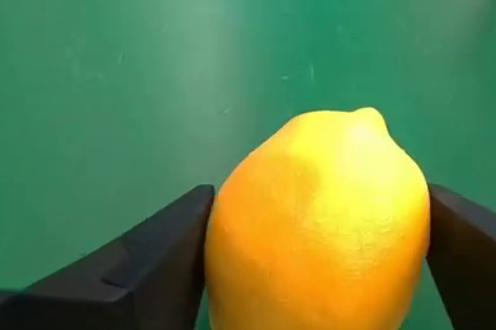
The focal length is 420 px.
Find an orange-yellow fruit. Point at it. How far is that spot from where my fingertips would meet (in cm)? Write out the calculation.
Where the fingertips would meet: pixel (329, 209), depth ≈ 10.9 cm
Orange-yellow fruit: pixel (319, 234), depth ≈ 8.0 cm
Forward = object depth − fingertip depth = 8.0 − 10.9 = -2.9 cm
Right of the fingertips ≈ -0.5 cm
Down from the fingertips ≈ 0.0 cm
Straight-line distance = √(forward² + right² + down²) = √((-2.9)² + (-0.5)² + 0.0²) = 2.9 cm
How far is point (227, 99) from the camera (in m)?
0.153
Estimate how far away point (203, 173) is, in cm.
13.8
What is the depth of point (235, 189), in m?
0.091
